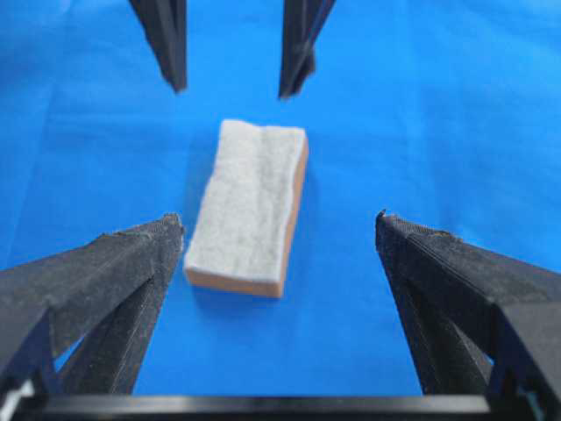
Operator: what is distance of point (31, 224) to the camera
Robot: The range from the camera to point (31, 224) is 0.383 m.
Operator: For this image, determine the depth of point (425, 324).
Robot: From the viewpoint of this photo, point (425, 324) is 0.133 m away.
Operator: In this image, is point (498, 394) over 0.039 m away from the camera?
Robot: Yes
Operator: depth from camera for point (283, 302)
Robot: Point (283, 302) is at a depth of 0.351 m.
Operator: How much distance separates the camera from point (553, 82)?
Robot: The range from the camera to point (553, 82) is 0.422 m.
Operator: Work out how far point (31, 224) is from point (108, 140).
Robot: Measured point to point, point (31, 224) and point (108, 140) are 0.081 m apart.
